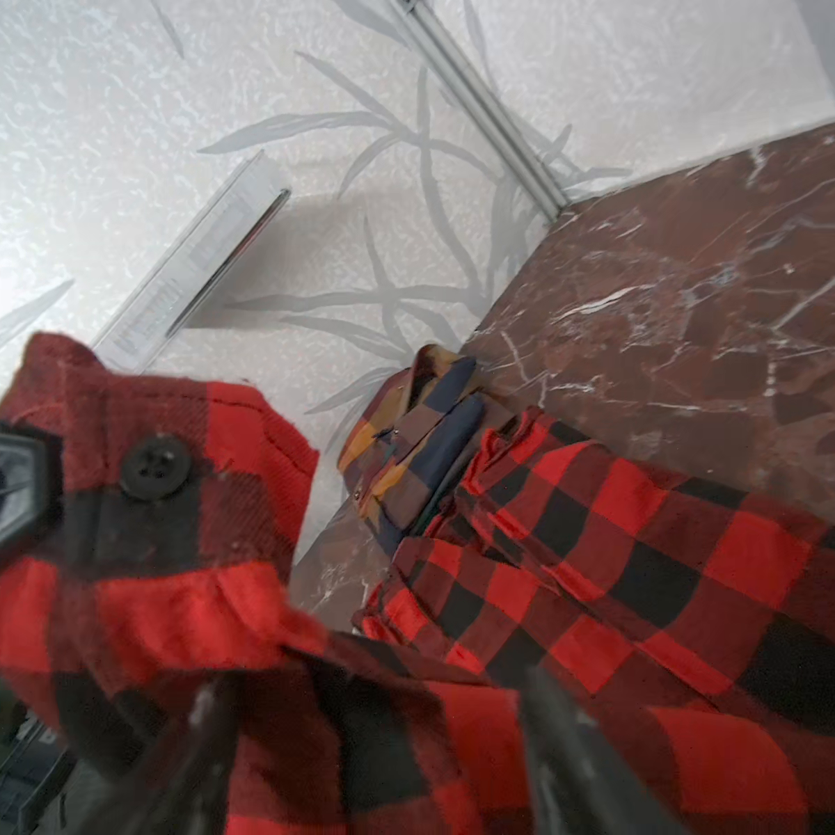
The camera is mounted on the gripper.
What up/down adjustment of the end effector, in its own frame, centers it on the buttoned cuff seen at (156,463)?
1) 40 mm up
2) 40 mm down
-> 1
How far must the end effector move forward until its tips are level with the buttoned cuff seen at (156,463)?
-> 15 mm.
